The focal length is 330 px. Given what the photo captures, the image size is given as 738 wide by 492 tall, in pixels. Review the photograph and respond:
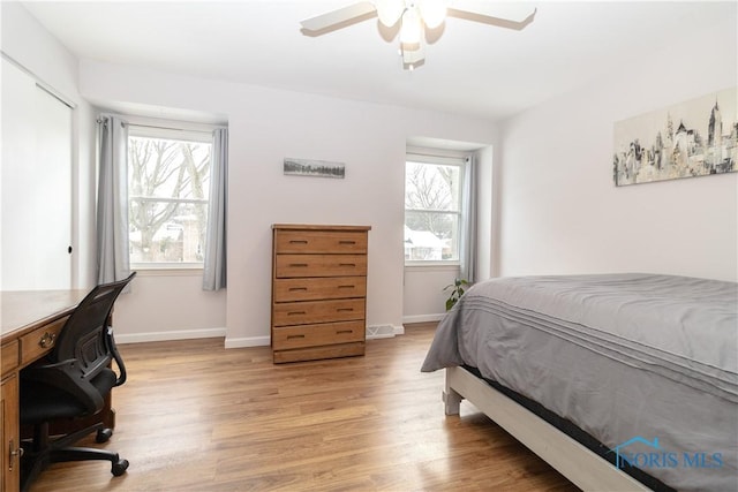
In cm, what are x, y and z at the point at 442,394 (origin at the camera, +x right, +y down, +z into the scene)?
(49, 100, 219)

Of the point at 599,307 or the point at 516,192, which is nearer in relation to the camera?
the point at 599,307

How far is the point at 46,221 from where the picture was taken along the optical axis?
238cm

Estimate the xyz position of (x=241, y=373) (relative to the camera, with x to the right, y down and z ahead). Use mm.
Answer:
(-985, 989, 2529)

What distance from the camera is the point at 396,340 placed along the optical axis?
343cm

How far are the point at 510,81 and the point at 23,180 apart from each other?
3.78 meters

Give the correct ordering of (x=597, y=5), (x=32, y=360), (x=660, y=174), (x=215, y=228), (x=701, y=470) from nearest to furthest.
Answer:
(x=701, y=470) → (x=32, y=360) → (x=597, y=5) → (x=660, y=174) → (x=215, y=228)

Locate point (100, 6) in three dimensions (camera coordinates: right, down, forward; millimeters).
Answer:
(-1698, -1519, 2072)

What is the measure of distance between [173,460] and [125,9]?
2.65 m

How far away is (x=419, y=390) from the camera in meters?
2.31

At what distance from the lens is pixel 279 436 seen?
174cm

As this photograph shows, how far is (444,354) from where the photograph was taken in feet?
6.17

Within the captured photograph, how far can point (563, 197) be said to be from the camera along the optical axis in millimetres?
3203

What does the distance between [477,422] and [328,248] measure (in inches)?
66.8

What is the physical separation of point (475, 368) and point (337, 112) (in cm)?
273

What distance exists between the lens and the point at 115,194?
3051 mm

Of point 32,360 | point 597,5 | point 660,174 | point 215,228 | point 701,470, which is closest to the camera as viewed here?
point 701,470

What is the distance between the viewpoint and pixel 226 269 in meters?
3.33

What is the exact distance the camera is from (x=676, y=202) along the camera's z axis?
2291 millimetres

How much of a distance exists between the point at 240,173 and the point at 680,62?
3547 mm

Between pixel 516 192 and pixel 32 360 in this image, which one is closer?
pixel 32 360

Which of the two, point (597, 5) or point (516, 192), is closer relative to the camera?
point (597, 5)

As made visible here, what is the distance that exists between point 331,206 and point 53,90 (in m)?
2.29
